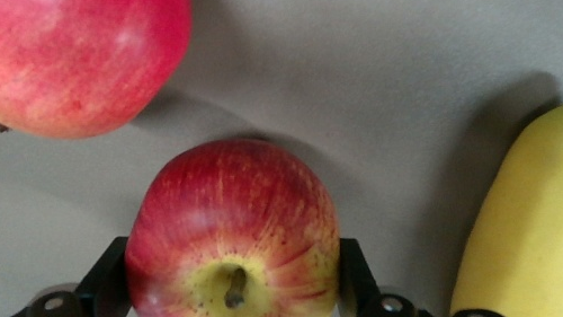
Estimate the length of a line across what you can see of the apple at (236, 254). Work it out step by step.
True size ≈ 6.8 cm
Endpoints: (125, 254), (338, 254)
Apparent size = 338 − 125 = 213 px
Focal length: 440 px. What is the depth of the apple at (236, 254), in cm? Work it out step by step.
Distance = focal length × true size ÷ apparent size = 440 × 6.8 ÷ 213 = 14.0 cm
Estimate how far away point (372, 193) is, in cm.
18.7
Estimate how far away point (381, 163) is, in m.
0.18
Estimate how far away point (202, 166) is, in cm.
14.0
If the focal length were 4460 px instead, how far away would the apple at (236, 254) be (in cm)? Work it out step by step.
Distance = focal length × true size ÷ apparent size = 4460 × 6.8 ÷ 213 = 142.4 cm
